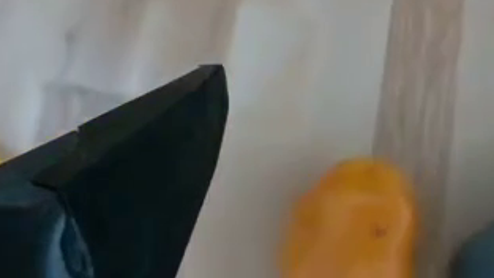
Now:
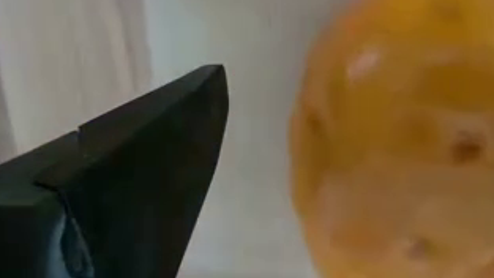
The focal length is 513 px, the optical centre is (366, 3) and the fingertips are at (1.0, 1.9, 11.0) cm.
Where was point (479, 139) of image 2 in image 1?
[385, 226]
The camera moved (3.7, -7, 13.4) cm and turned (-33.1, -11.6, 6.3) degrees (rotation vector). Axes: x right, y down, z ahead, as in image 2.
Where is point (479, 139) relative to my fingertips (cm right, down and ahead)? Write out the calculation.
Same point in image 1: (385, 226)
Lens distortion: small
Without the rotation = (385, 226) rotated by (33.1, 11.6, -6.3) degrees = (496, -91)
Parallax in y = -91 - 139 = -230 px
Pixels from centre = -91 - 3 = -94 px
Depth = (focal length * move down - pixels from centre * move ahead) / parallax = (513 * (-7) - (-94) * 13.4) / (-230) = (-3591 - (-1259.6)) / (-230) = -2331.4 / (-230) = 10.1 cm
Right of the camera = (x - centre x) * depth / focal length = (479 - 366) * 10.1 / 513 = 2.2 cm
Down from the camera = (y - centre y) * depth / focal length = (139 - 3) * 10.1 / 513 = 2.7 cm
From the fingertips = (right, down, depth) - fingertips = (2.2, 2.7, 10.1) - (1.0, 1.9, 11.0) = (1.2, 0.8, -0.9) cm
Between the fingers? yes
